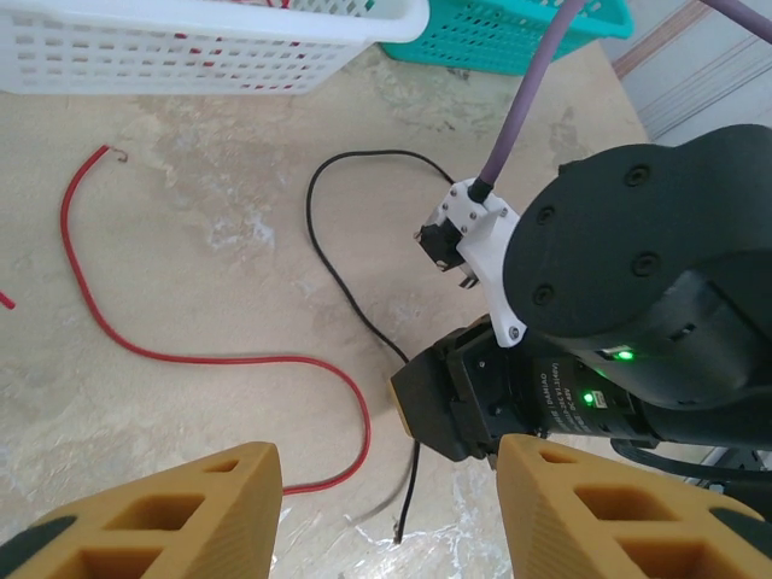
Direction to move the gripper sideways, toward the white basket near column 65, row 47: left.
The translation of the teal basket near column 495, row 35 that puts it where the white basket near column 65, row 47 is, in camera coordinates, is 23.8cm left, 10.5cm down and 18.6cm back.
